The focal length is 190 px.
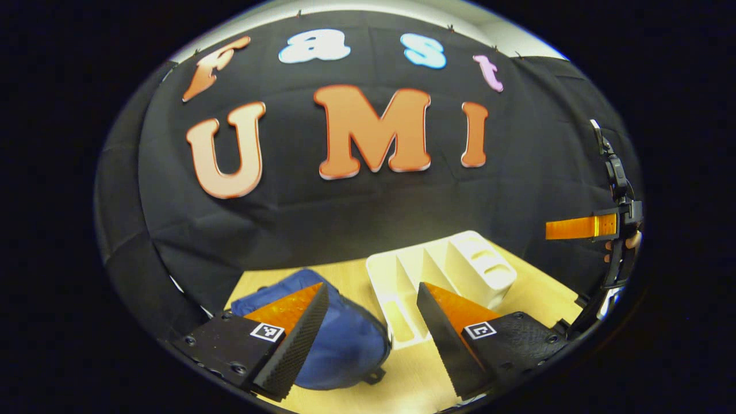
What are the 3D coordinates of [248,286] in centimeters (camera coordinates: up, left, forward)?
(-34.7, 48.0, 57.5)

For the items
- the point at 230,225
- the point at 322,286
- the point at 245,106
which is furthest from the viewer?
the point at 230,225

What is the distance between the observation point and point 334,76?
38.4cm

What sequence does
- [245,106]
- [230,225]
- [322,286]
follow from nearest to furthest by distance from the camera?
[322,286] < [245,106] < [230,225]

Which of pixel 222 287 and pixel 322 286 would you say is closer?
pixel 322 286

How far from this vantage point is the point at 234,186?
0.450 m

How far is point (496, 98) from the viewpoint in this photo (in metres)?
0.426

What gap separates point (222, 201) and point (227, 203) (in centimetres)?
2.0

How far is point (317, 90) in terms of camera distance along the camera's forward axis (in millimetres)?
393

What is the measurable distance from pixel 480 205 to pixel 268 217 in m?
0.781

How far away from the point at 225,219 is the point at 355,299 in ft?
1.748

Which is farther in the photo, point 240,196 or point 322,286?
point 240,196

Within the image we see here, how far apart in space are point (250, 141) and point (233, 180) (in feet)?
0.473

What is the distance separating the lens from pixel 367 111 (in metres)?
0.452

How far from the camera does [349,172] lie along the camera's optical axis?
516 mm

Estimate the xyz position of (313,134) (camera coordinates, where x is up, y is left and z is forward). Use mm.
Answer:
(238, 148, 449)

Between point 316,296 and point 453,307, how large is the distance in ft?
0.287

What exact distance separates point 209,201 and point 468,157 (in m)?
0.911

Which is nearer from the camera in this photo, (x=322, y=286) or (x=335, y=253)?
(x=322, y=286)

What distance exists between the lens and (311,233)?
0.598 meters

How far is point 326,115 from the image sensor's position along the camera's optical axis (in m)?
0.430

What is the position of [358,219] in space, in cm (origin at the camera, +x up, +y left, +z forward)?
(-3.4, 2.8, 61.0)

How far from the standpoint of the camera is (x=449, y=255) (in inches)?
18.87
